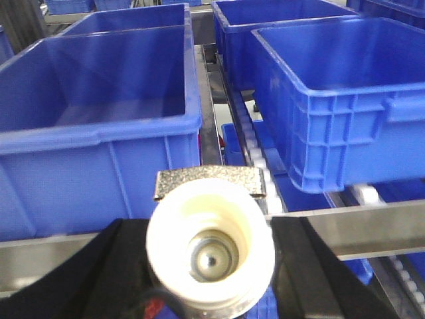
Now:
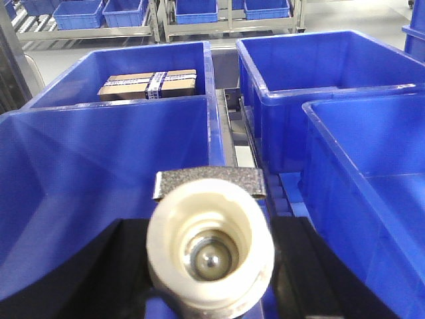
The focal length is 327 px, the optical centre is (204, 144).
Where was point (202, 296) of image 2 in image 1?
moved
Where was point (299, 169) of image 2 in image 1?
[254, 85]
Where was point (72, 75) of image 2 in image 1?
[82, 25]
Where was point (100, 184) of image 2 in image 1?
[108, 97]
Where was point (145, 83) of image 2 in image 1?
hidden
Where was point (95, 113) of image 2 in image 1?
[105, 38]
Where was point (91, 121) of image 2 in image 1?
[102, 44]
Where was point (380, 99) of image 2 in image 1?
[305, 25]
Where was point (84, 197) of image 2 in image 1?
[97, 105]
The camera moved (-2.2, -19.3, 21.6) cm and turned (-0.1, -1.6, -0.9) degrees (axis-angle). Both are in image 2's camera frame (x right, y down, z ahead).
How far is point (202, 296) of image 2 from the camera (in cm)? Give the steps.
In image 1: it moved, so can't triangulate
Estimated depth: about 8.5 cm
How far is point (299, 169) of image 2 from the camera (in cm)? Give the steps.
In image 1: (254, 85)
Lens distortion: small
With the camera's turn undone = (254, 85) rotated by (0.1, 1.6, 0.9) degrees = (264, 85)
Parallax in y = 85 - 169 = -84 px
Pixels from centre = 85 - 144 = -59 px
Depth = (focal length * move down - pixels from centre * move ahead) / parallax = (327 * (-19.3) - (-59) * 21.6) / (-84) = (-6311.1 - (-1274.4)) / (-84) = -5036.7 / (-84) = 60.0 cm
